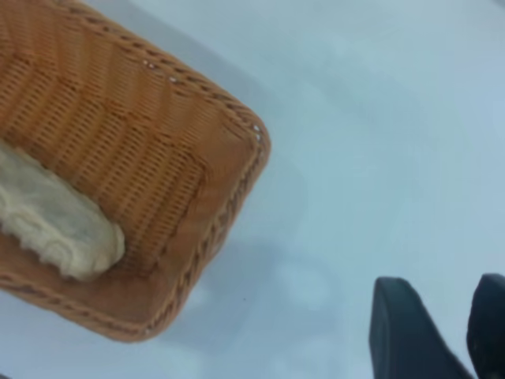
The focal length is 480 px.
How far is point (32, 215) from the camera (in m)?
0.359
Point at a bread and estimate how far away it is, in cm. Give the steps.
Location: (56, 221)
Edges: (25, 249), (70, 185)
Apparent span = sqrt((70 - 25)^2 + (249 - 185)^2) = 78 px
True span ≈ 6.2 cm
Depth = focal length * true span / apparent span = 480 * 6.2 / 78 = 38.2 cm
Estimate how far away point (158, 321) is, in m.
0.340
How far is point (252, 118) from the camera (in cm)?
37.3
